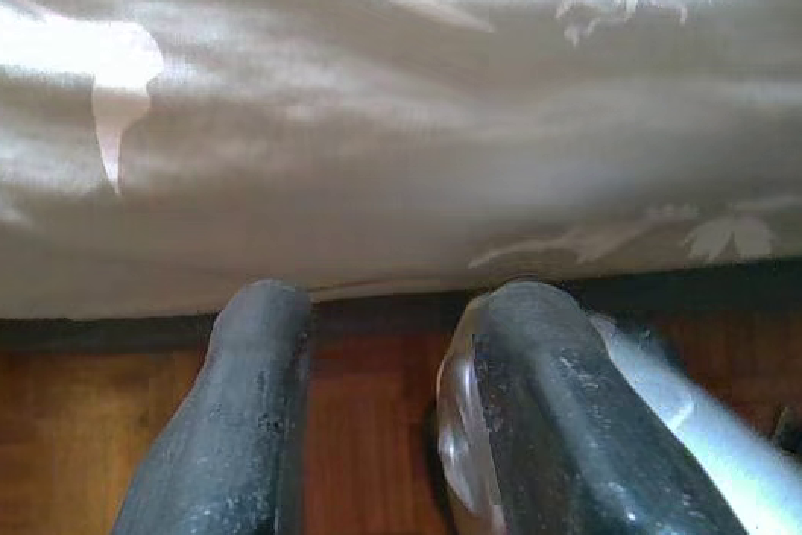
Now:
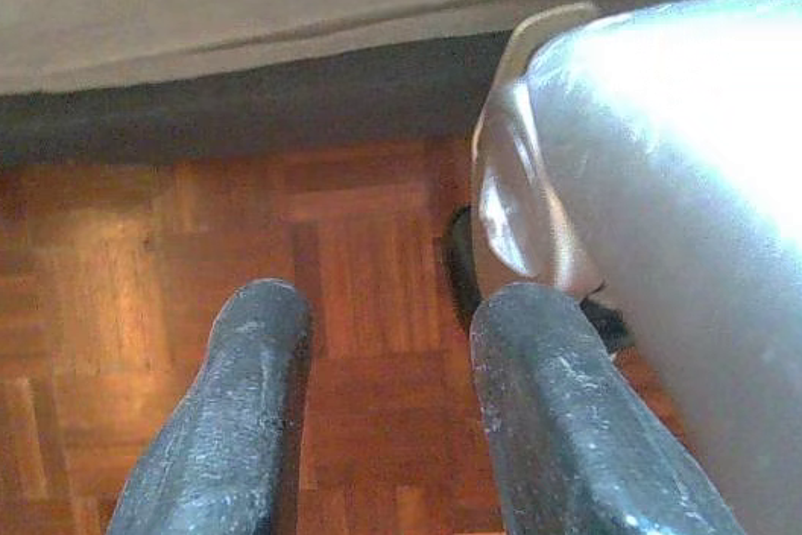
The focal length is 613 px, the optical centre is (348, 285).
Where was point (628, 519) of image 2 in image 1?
on the gripper
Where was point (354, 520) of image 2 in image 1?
out of view
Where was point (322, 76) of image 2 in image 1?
hidden
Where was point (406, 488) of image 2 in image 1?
out of view
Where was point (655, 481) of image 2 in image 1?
on the gripper
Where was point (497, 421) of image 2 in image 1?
on the gripper
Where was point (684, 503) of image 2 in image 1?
on the gripper
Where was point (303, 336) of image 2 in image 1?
on the gripper
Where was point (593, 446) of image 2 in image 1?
on the gripper
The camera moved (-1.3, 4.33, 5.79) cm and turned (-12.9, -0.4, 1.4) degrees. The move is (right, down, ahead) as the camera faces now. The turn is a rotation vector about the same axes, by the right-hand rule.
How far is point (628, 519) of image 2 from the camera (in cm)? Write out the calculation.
Same point in image 1: it moves with the camera, so can't triangulate
Depth by eye ≈ 5.6 cm
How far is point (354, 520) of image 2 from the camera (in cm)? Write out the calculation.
Same point in image 1: out of view, so can't triangulate
Depth by eye ≈ 65.3 cm
